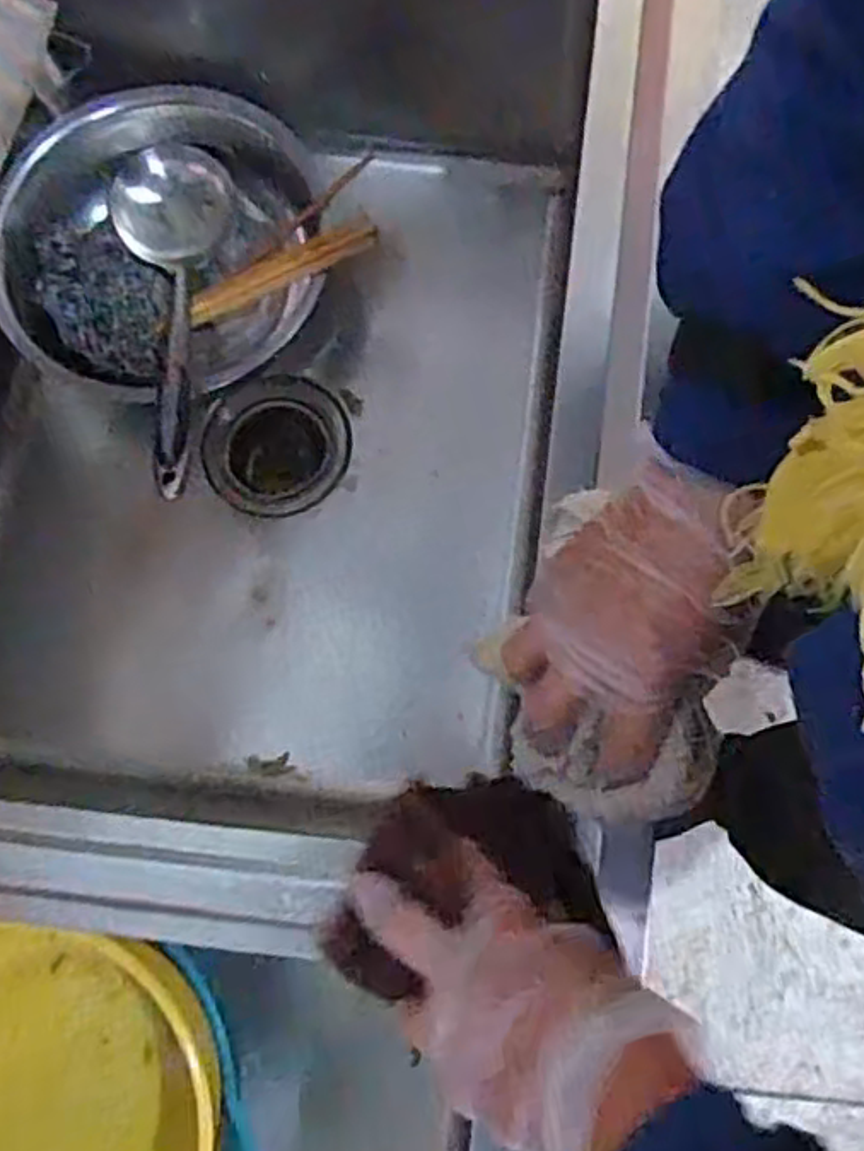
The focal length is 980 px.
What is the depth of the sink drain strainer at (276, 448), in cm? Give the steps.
Edge pixels: (201, 448), (353, 448)
Physical span: about 11.3 cm
Span in pixels = 353 - 201 = 152 px
Distance = focal length * physical span / span in pixels = 980 * 11.3 / 152 = 72.9 cm
